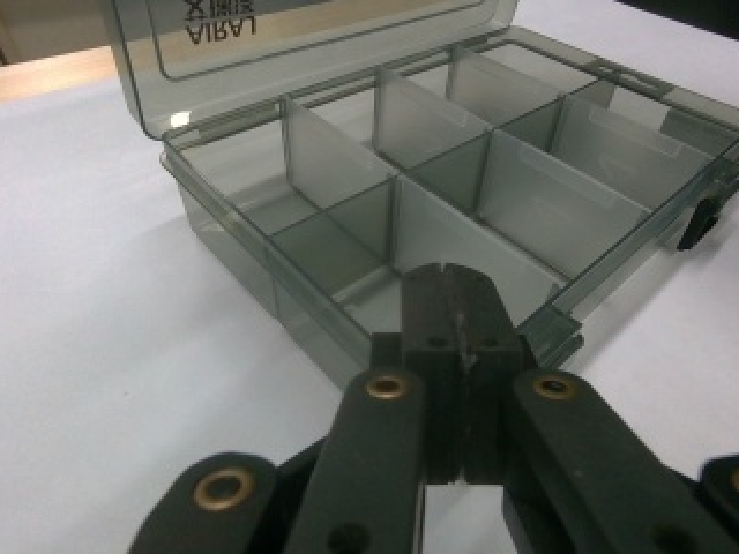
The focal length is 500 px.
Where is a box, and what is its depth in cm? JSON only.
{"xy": [393, 135], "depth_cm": 22.2}
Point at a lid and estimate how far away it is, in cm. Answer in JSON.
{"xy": [211, 54], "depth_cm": 15.6}
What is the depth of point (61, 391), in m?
0.14
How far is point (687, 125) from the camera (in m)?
0.22
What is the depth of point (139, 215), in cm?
19.7
